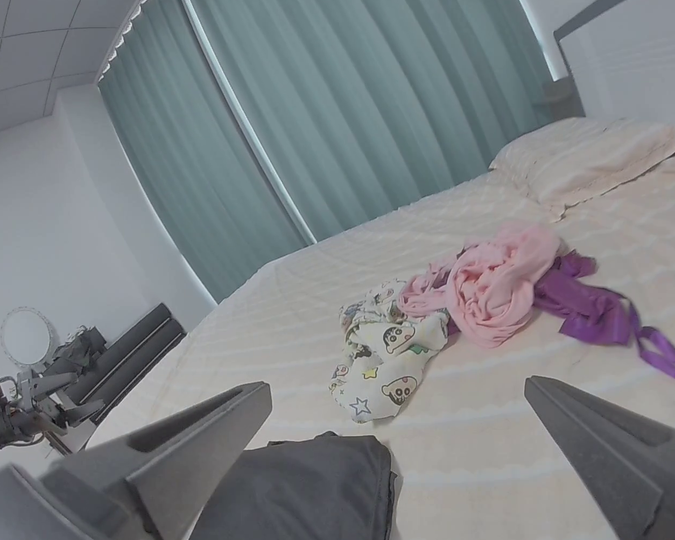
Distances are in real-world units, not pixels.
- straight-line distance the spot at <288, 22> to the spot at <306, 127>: 66 centimetres
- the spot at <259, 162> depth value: 185 centimetres
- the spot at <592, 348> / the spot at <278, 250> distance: 214 centimetres
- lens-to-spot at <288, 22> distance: 129 centimetres
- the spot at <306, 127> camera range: 161 centimetres
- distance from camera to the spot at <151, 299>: 249 centimetres
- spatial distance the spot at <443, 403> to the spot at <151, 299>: 290 centimetres
